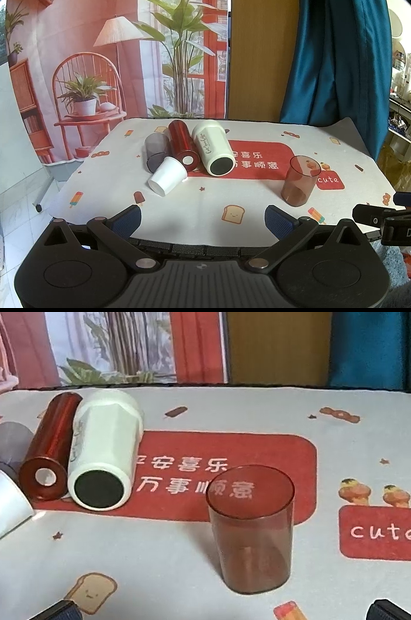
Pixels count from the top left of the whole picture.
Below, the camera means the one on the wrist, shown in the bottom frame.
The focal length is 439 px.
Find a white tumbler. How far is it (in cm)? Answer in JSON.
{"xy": [104, 456], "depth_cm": 43.4}
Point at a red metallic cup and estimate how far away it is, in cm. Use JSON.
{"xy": [52, 455], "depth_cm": 47.3}
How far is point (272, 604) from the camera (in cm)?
36.0
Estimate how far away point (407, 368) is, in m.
0.629
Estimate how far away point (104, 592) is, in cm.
38.4
